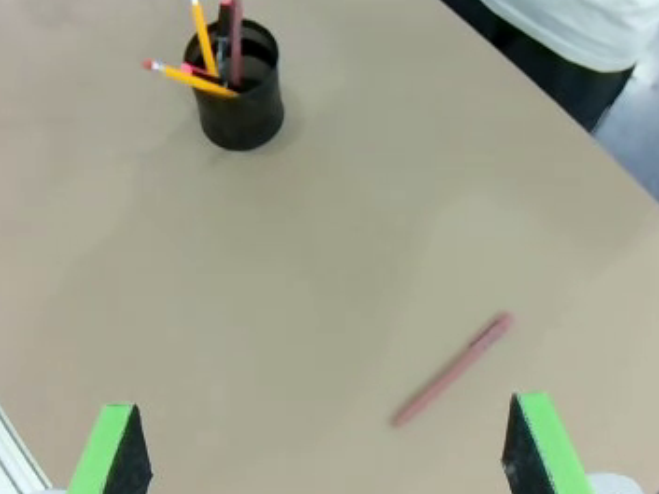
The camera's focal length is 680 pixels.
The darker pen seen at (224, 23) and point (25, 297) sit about 30.9 cm from each other.
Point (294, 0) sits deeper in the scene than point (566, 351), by 12.3 cm.
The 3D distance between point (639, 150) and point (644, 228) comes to 119.7 cm.
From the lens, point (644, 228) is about 61.4 cm away.
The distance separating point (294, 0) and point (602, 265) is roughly 41.9 cm.
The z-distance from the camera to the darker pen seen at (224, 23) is 55.7 cm.
